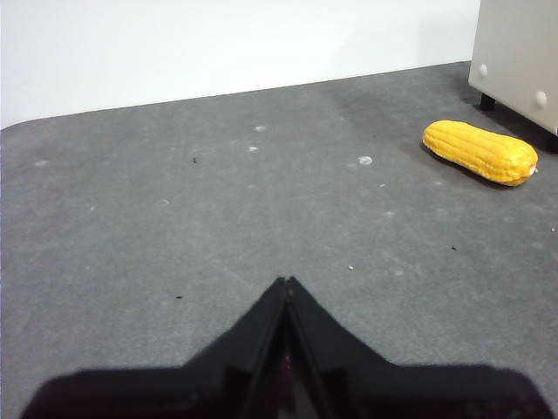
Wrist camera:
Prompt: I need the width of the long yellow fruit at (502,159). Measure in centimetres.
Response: 4.2 cm or so.

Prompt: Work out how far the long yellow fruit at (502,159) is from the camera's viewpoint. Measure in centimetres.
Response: The long yellow fruit at (502,159) sits about 36.6 cm away.

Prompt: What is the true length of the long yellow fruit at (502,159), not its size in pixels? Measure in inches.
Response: About 4.8 in.

